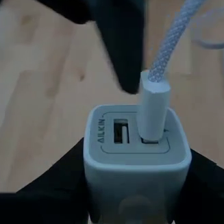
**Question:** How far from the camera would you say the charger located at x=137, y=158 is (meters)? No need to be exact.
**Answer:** Estimated at 0.07 meters.

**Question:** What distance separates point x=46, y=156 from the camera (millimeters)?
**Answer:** About 325 millimeters from the camera.

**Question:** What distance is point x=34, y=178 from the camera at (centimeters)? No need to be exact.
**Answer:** It's about 31 centimeters away.

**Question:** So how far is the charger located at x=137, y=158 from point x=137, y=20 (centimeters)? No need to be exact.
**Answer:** I'd say 5 centimeters.

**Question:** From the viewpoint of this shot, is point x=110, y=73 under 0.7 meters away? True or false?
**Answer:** True

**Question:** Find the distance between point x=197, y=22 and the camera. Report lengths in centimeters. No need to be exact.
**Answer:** Its depth is about 39 centimeters.

